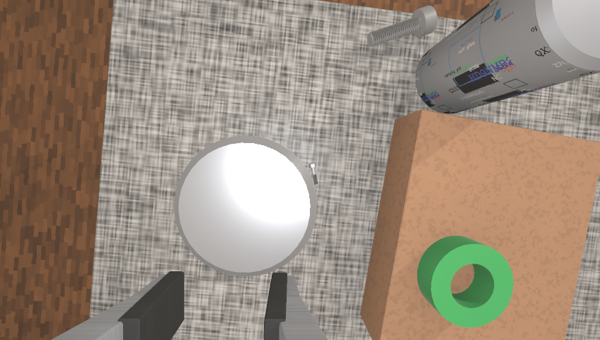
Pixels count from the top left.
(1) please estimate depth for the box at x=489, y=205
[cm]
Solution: ~19.4 cm
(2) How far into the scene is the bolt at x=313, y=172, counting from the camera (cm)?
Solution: ~23.2 cm
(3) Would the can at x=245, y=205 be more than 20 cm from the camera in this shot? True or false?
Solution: false
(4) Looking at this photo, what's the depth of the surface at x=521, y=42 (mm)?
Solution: ~132 mm
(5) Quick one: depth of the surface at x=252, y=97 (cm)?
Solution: ~23.2 cm
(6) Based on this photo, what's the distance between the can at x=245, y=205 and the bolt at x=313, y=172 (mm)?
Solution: ~115 mm
